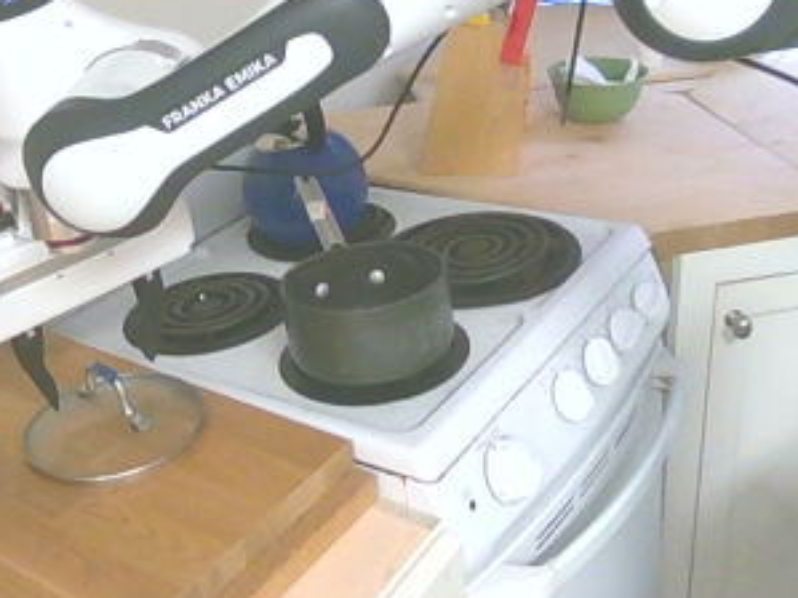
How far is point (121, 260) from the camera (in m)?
0.867
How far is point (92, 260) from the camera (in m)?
0.848
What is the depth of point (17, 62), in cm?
72.1
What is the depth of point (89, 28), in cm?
73.2
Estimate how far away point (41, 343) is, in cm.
85.6
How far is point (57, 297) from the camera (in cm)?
84.0
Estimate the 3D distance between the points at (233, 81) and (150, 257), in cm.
29.8
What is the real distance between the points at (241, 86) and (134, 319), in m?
0.357
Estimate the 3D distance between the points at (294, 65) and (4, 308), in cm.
33.9
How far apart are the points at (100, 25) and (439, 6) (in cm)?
24.9
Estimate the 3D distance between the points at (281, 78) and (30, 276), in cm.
31.0
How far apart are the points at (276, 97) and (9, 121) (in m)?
0.223
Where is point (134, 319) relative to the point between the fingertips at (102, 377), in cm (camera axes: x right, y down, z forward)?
2.9, -5.2, -0.5
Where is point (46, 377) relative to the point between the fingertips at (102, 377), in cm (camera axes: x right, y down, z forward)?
-3.2, -0.8, -5.3
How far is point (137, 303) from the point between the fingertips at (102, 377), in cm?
7.9
